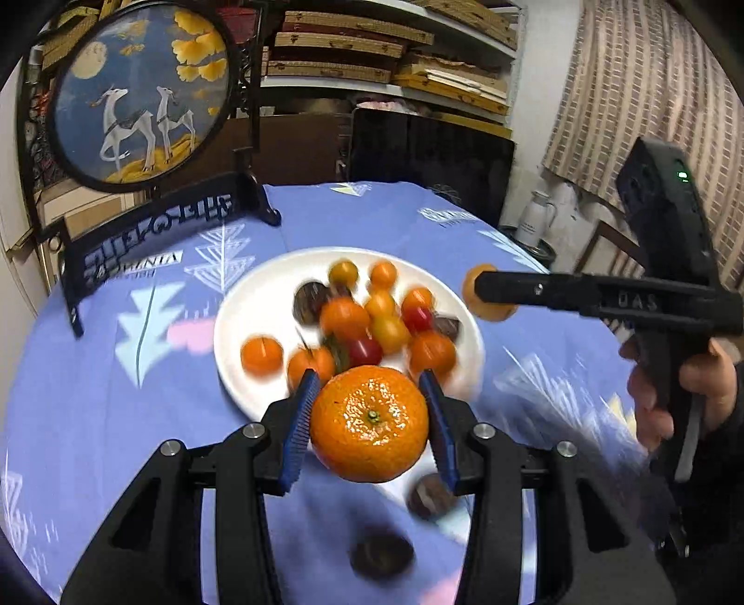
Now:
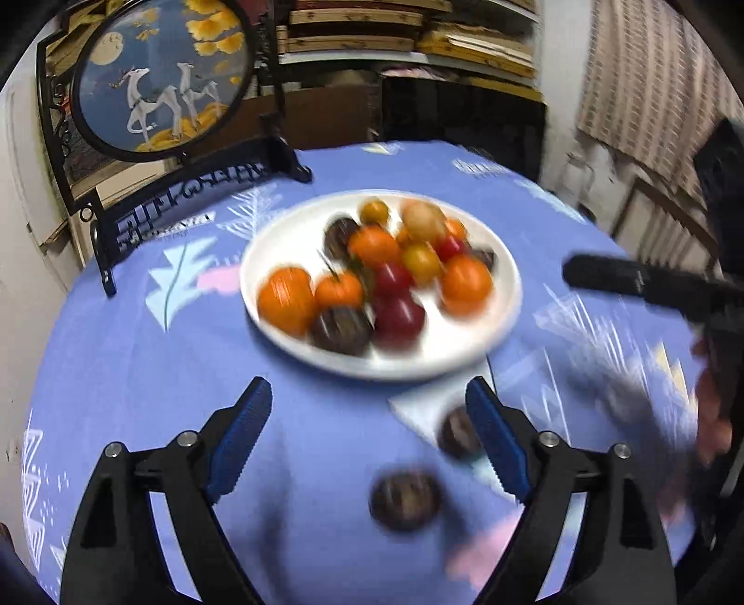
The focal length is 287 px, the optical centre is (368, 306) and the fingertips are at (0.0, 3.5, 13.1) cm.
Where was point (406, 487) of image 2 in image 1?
[383, 549]
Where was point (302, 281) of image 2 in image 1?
[275, 355]
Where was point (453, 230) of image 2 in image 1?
[420, 299]
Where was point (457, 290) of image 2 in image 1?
[424, 365]
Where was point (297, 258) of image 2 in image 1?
[268, 327]
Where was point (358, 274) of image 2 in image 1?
[330, 346]
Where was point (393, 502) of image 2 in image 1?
[373, 560]
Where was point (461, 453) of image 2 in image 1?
[428, 515]
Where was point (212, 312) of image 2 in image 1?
[183, 371]
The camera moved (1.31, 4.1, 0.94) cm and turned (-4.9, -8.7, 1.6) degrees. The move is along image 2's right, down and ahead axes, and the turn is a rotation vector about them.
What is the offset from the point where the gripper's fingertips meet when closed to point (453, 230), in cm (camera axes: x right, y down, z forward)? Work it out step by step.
Match in image 1: (420, 299)
Lens distortion: too large to triangulate
Estimated depth ≈ 27.2 cm
Right of the camera ≈ 8.5 cm
Down from the camera ≈ -7.6 cm
From the fingertips = (right, down, depth) - fingertips = (8.5, -7.6, 27.2) - (0.0, 3.5, 13.1) = (8.5, -11.1, 14.1) cm
Between the fingers? no
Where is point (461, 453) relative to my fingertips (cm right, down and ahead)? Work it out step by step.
Match in image 1: (428, 515)
Lens distortion: too large to triangulate
Estimated depth ≈ 15.0 cm
Right of the camera ≈ 5.6 cm
Down from the camera ≈ 8.9 cm
From the fingertips = (right, down, depth) - fingertips = (5.6, 8.9, 15.0) - (0.0, 3.5, 13.1) = (5.6, 5.4, 1.9) cm
Between the fingers? no
